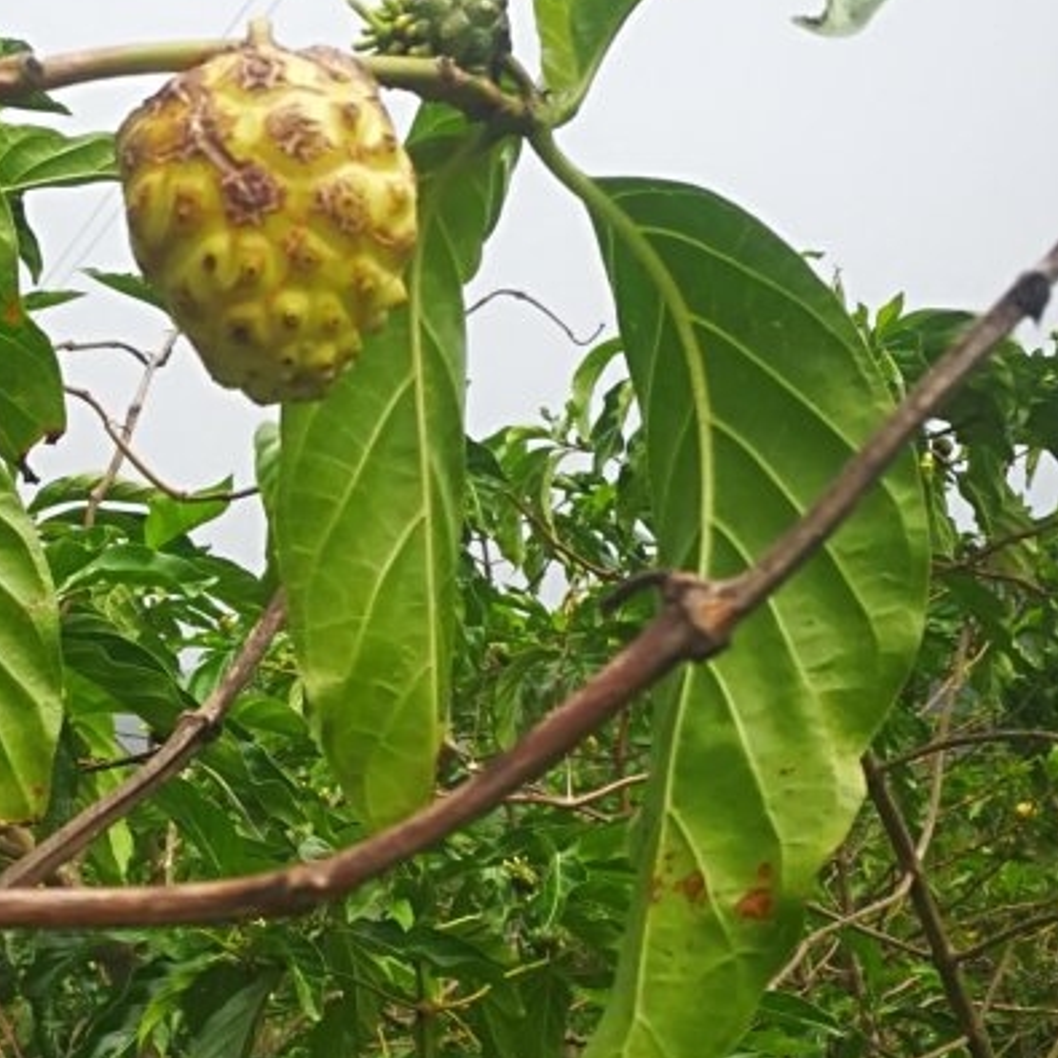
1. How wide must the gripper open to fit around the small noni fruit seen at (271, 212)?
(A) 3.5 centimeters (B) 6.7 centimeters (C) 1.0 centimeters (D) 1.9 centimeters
(B)
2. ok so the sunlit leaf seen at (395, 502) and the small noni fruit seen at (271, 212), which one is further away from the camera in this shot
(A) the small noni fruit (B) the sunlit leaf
(B)
